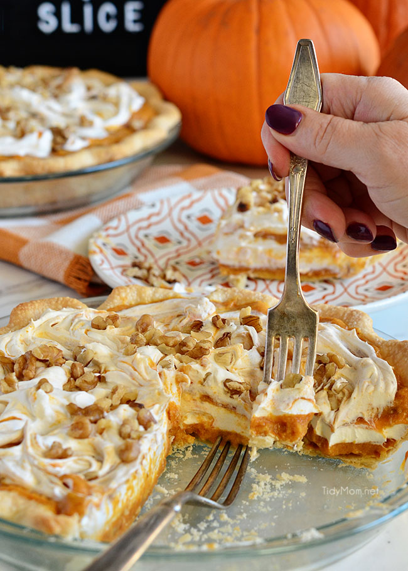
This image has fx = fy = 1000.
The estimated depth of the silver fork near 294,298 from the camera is fifty centimetres.
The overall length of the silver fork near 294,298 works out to seventeen centimetres.
